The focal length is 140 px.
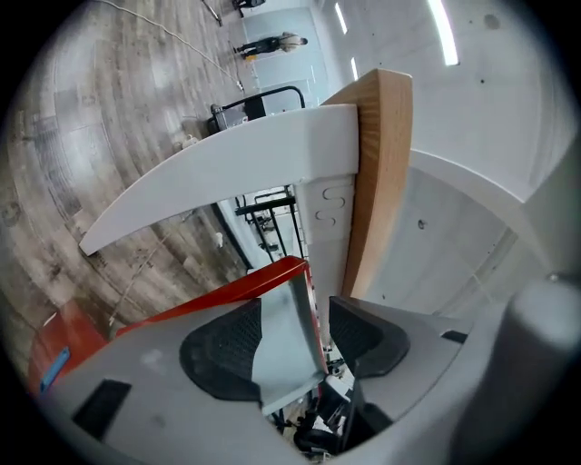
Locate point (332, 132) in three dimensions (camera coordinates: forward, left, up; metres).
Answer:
(0.074, -0.025, 0.063)

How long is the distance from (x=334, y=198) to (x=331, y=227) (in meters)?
0.03

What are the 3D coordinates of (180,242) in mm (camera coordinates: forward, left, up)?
(638, 625, -60)

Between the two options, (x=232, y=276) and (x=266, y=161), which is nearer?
(x=266, y=161)

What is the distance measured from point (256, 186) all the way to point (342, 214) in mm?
79

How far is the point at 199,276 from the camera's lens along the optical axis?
736mm

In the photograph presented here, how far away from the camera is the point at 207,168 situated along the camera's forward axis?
0.279 feet

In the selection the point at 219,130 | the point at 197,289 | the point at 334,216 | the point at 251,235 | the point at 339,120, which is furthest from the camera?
the point at 251,235

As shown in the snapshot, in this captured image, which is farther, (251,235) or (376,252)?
(251,235)

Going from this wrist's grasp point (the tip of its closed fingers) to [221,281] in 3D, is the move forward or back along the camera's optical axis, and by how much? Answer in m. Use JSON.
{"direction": "forward", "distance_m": 0.838}

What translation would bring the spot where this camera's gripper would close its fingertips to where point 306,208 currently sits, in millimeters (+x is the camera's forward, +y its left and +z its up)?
(8, -4, 74)

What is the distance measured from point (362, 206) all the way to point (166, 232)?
834mm

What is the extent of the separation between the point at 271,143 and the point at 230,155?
0.097ft

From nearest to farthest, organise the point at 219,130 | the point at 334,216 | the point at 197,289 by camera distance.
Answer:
the point at 334,216, the point at 197,289, the point at 219,130

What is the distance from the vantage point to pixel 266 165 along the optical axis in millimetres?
88

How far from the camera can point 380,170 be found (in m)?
0.07

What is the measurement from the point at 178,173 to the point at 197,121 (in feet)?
4.26

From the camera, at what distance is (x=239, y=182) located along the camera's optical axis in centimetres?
9.4

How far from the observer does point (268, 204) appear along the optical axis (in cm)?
112.1

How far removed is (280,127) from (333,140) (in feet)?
0.12

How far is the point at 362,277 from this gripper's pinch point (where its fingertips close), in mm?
89

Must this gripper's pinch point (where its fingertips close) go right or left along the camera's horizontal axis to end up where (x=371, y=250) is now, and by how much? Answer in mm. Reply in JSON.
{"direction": "right", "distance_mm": 70}

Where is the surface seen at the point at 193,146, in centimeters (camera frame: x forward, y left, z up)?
(7.7, 7.2, 6.2)

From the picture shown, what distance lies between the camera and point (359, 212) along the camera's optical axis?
0.361ft

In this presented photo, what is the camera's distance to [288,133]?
7.5 cm

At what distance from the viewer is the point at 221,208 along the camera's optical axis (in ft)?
3.27
